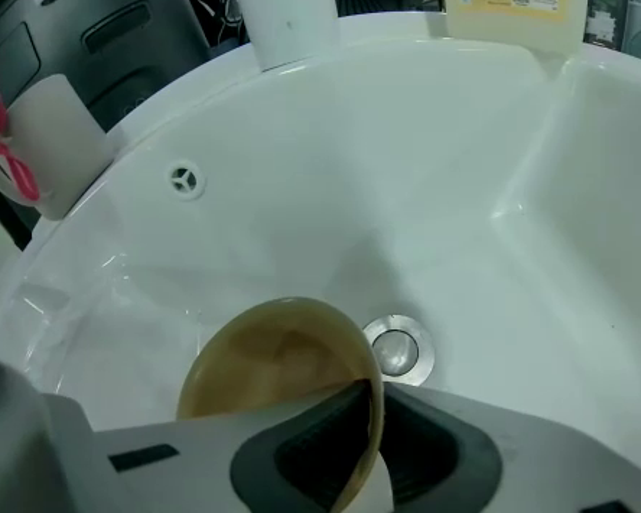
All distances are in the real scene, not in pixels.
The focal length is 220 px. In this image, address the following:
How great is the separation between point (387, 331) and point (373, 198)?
0.099m

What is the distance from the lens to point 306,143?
0.397 feet

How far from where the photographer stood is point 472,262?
14.4 centimetres

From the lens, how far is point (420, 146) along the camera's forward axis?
0.119 meters

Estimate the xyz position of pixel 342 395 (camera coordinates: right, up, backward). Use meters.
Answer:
(0.008, -0.062, -0.087)

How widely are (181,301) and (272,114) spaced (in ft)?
0.560

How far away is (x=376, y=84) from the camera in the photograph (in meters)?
0.100

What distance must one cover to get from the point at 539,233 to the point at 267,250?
21.8cm

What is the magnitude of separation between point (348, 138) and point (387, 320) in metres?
0.129

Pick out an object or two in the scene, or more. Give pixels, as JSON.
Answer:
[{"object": "bowl", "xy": [273, 363]}]

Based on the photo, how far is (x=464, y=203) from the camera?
5.51 inches

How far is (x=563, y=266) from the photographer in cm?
10.2

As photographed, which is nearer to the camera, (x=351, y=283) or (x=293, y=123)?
(x=293, y=123)

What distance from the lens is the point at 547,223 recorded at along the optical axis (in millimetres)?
115

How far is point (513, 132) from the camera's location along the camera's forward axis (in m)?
0.105

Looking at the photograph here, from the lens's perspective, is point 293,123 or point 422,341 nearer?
point 293,123

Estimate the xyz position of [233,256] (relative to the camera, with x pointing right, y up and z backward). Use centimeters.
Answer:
(-6.6, 0.0, -16.6)

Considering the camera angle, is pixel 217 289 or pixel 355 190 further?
pixel 217 289
